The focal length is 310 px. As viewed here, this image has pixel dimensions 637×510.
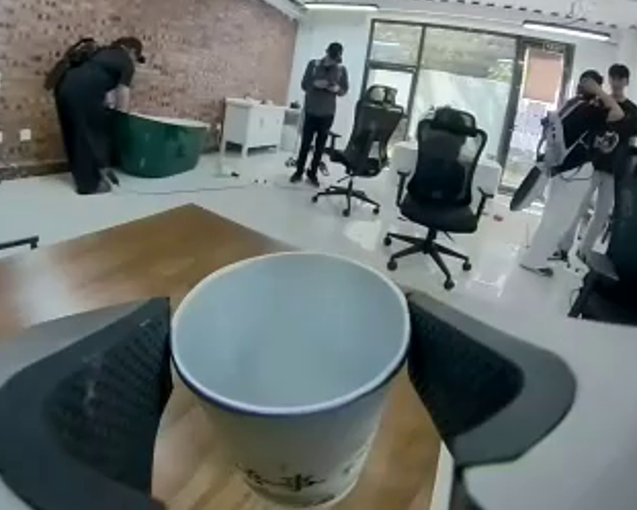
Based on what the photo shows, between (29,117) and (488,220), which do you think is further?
(488,220)

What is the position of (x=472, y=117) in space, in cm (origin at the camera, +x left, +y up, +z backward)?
(-119.7, 96.2, -207.9)

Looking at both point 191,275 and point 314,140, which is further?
point 314,140

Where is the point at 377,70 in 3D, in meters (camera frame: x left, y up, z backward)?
(-1.188, 3.346, -5.035)

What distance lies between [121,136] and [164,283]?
2832 millimetres

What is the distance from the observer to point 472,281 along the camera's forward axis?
7.419 feet

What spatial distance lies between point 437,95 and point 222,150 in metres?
3.887

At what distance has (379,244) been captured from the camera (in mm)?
2563

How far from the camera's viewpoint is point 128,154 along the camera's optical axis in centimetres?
257.2

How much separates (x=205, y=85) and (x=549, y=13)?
5.428 meters

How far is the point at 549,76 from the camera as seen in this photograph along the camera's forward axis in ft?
12.811

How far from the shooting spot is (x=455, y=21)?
4.091 m

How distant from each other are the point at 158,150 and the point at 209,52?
1795mm

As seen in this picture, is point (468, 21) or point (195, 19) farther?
point (468, 21)

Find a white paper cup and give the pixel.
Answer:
(289,361)

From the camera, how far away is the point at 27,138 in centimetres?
188.9

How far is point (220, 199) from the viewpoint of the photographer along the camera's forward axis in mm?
2712

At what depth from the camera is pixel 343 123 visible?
5.280 meters
